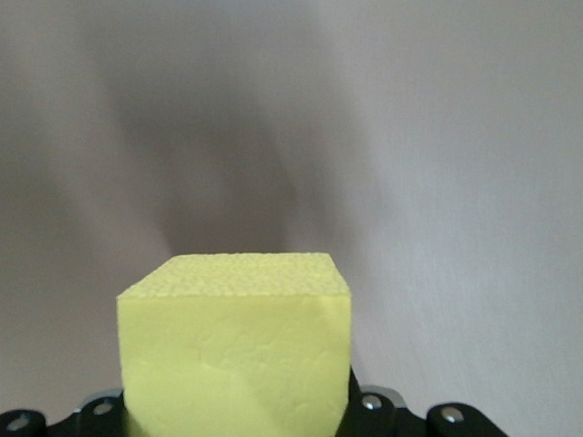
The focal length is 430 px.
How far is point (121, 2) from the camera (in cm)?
24.1
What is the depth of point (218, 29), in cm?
23.5
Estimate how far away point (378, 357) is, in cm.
23.9
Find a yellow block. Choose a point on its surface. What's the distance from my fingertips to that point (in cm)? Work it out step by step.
Where the fingertips would meet: at (248, 359), depth ≈ 16.4 cm
Yellow block: at (233, 340), depth ≈ 10.3 cm
Ahead = object depth - fingertip depth = 10.3 - 16.4 = -6.1 cm
Right of the fingertips ≈ 0.0 cm
Down from the fingertips ≈ -2.7 cm
Total distance = √(ahead² + right² + down²) = √((-6.1)² + 0.0² + (-2.7)²) = 6.7 cm
